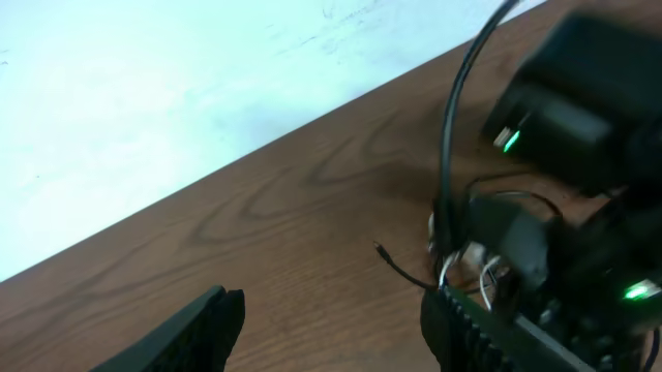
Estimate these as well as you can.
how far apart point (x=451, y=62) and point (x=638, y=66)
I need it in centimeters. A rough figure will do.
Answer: About 46cm, straight-line.
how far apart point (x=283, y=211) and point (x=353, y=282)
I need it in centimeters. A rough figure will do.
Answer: About 15cm, straight-line.
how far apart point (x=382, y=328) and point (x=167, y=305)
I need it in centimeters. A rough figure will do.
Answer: About 30cm, straight-line.
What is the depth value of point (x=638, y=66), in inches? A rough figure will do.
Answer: That's 5in.
